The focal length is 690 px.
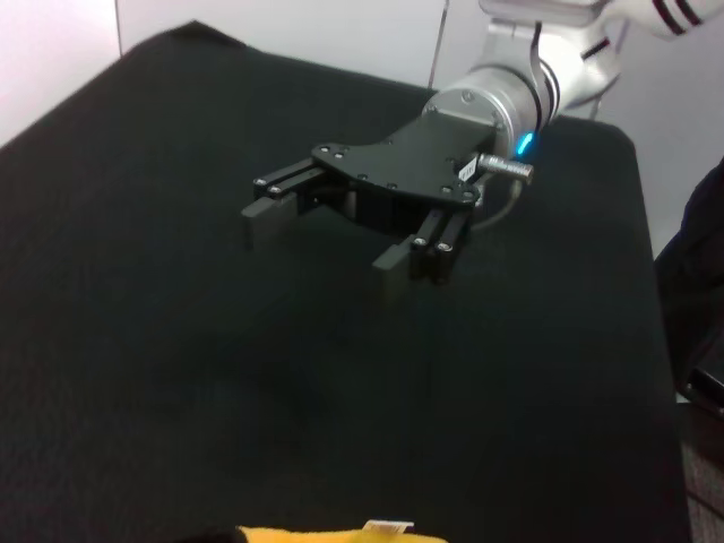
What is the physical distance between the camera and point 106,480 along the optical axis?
0.38m

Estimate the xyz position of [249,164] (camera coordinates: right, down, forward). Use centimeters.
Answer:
(-9.8, -10.3, 64.4)

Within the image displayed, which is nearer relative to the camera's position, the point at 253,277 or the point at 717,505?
the point at 253,277

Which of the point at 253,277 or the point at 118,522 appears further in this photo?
the point at 253,277

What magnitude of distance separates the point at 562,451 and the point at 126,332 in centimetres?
29.3

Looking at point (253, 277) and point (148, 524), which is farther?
point (253, 277)

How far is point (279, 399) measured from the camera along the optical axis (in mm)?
432

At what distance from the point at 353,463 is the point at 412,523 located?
0.167ft

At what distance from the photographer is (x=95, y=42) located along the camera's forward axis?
2.700 feet

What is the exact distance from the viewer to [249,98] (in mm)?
745

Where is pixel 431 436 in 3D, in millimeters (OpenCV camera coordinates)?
(47, 99, 422)

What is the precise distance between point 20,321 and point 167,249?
0.387ft

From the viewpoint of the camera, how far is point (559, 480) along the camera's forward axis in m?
0.41

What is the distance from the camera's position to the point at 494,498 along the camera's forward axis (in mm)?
394

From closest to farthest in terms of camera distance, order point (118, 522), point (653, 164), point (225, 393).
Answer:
1. point (118, 522)
2. point (225, 393)
3. point (653, 164)

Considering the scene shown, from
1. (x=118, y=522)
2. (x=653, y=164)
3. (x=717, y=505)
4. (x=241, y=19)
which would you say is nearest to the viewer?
(x=118, y=522)

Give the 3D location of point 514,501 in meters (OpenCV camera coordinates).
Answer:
(0.090, 0.129, 0.394)

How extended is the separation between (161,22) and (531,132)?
58.6 centimetres

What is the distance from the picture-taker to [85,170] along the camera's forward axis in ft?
2.02

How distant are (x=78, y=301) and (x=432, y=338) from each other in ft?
0.82

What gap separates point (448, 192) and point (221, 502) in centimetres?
20.5

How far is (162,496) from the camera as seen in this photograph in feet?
1.23

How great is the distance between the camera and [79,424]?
15.92 inches
